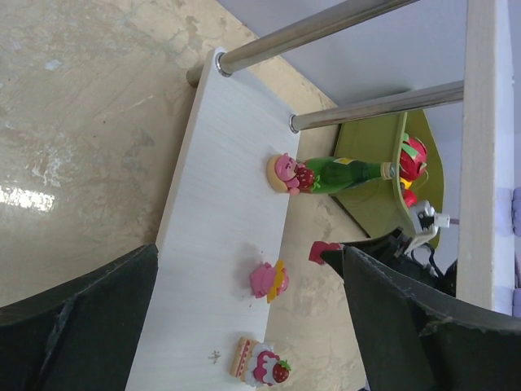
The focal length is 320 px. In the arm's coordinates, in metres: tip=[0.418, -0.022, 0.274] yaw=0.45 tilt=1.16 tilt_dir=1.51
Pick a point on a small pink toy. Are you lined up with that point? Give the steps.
Small pink toy: at (270, 281)
Where the gripper would land if lowered vertically: (63, 235)
Offset right in the picture ≈ 0.207 m
Offset up in the picture ≈ -0.060 m
Picture right, in the arm's axes = (cos(yaw), sin(yaw)) = (cos(0.45), sin(0.45)) = (0.900, 0.435)
Picture up, in the arm's axes = (-sin(yaw), cos(yaw)) = (-0.435, 0.900)
Move = offset right × picture right + offset up × picture up = 0.207 × (0.900, 0.435) + (-0.060) × (-0.435, 0.900) = (0.212, 0.036) m
Target = tip + move = (0.418, -0.022) + (0.212, 0.036) = (0.630, 0.014) m
Distance to move = √(0.212² + 0.036²) = 0.215 m
Lined up (within 0.02 m)? 0.215 ≥ 0.02, so no
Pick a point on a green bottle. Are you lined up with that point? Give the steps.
Green bottle: at (348, 175)
Where the gripper would land if lowered vertically: (63, 235)
Offset right in the picture ≈ 0.393 m
Offset up in the picture ≈ 0.096 m
Picture right, in the arm's axes = (cos(yaw), sin(yaw)) = (cos(0.45), sin(0.45)) = (0.900, 0.435)
Picture up, in the arm's axes = (-sin(yaw), cos(yaw)) = (-0.435, 0.900)
Move = offset right × picture right + offset up × picture up = 0.393 × (0.900, 0.435) + 0.096 × (-0.435, 0.900) = (0.312, 0.257) m
Target = tip + move = (0.418, -0.022) + (0.312, 0.257) = (0.730, 0.235) m
Distance to move = √(0.312² + 0.257²) = 0.404 m
Lined up (within 0.02 m)? 0.404 ≥ 0.02, so no
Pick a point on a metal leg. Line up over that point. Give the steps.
Metal leg: at (247, 53)
Where the gripper would land if lowered vertically: (63, 235)
Offset right in the picture ≈ 0.147 m
Offset up in the picture ≈ 0.212 m
Picture right, in the arm's axes = (cos(yaw), sin(yaw)) = (cos(0.45), sin(0.45)) = (0.900, 0.435)
Picture up, in the arm's axes = (-sin(yaw), cos(yaw)) = (-0.435, 0.900)
Move = offset right × picture right + offset up × picture up = 0.147 × (0.900, 0.435) + 0.212 × (-0.435, 0.900) = (0.040, 0.255) m
Target = tip + move = (0.418, -0.022) + (0.040, 0.255) = (0.458, 0.233) m
Distance to move = √(0.040² + 0.255²) = 0.258 m
Lined up already (within 0.02 m)? 0.258 ≥ 0.02, so no
